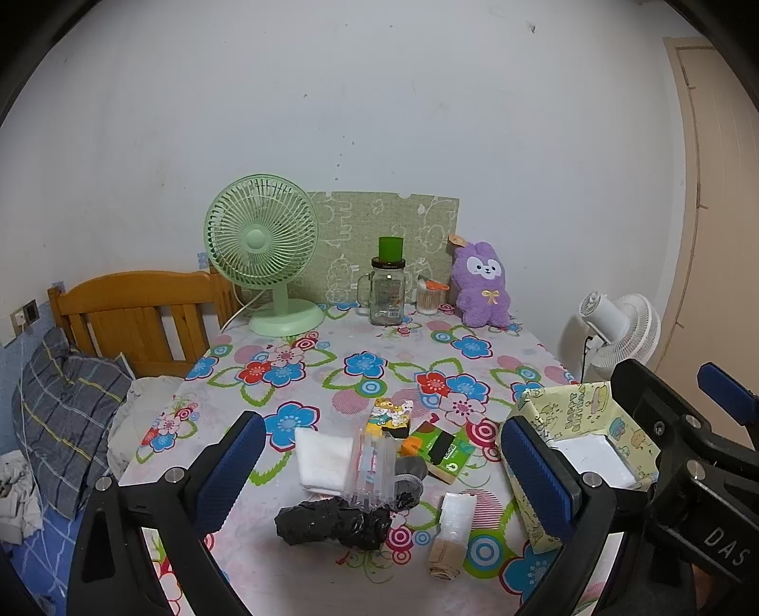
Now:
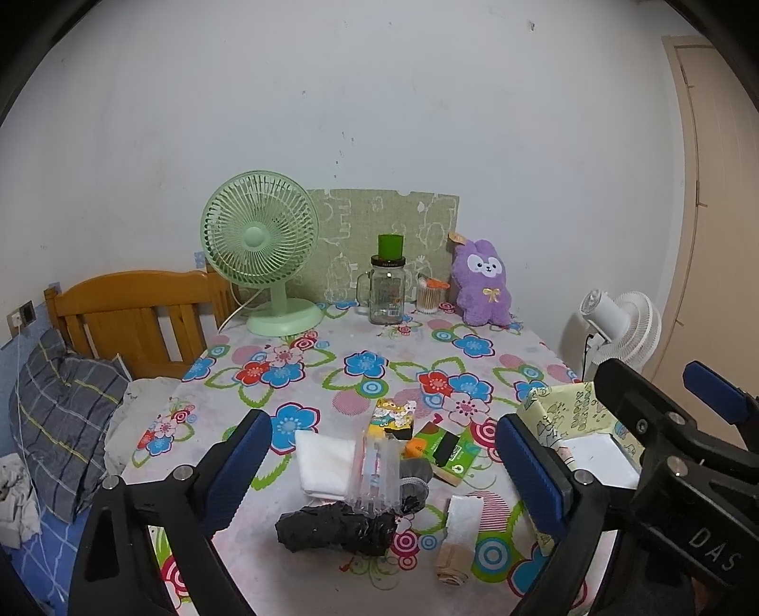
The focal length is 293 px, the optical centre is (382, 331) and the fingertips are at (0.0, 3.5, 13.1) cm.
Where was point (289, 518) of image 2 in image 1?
[288, 513]
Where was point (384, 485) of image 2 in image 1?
[379, 481]
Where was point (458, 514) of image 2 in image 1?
[451, 511]
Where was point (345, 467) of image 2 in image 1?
[342, 464]
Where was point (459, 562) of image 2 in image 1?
[451, 557]
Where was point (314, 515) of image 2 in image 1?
[312, 510]
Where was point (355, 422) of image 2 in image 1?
[353, 421]
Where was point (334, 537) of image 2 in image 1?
[331, 532]
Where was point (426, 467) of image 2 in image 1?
[421, 465]
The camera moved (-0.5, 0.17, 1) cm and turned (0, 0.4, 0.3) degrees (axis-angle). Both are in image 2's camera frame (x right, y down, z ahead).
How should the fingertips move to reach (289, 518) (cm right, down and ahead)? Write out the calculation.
In image 1: (288, 513)
Lens distortion: too large to triangulate
Estimated depth ≈ 20.9 cm
Right of the camera ≈ -8.2 cm
Down from the camera ≈ 16.4 cm
From the fingertips = (right, down, depth) − fingertips = (-8.2, 16.4, 20.9) − (0.0, 3.5, 13.1) = (-8.2, 12.9, 7.8) cm
Between the fingers? no
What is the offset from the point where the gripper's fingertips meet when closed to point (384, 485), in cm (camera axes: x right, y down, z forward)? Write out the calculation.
In image 1: (379, 481)
Lens distortion: too large to triangulate
Estimated depth ≈ 22.2 cm
Right of the camera ≈ 0.1 cm
Down from the camera ≈ 13.0 cm
From the fingertips = (right, down, depth) − fingertips = (0.1, 13.0, 22.2) − (0.0, 3.5, 13.1) = (0.1, 9.5, 9.1) cm
Between the fingers? no
